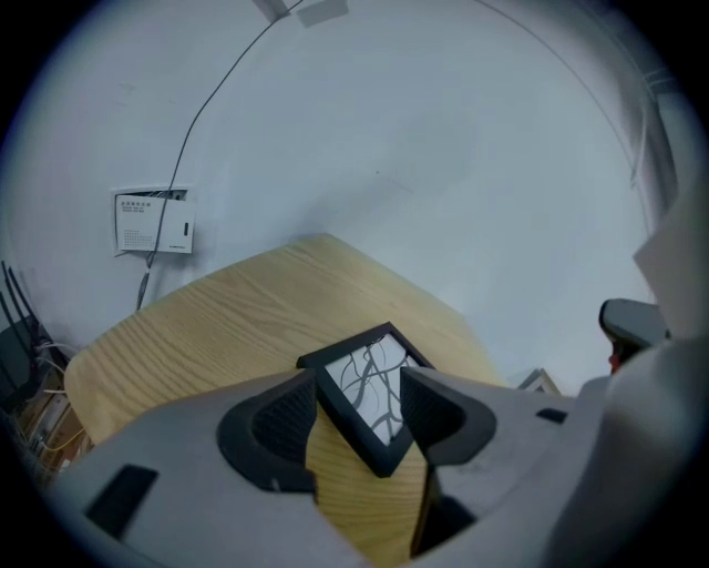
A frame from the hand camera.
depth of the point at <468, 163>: 382 mm.
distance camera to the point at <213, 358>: 98 mm.
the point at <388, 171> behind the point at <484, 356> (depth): 75 mm.
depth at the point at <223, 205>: 554 mm.
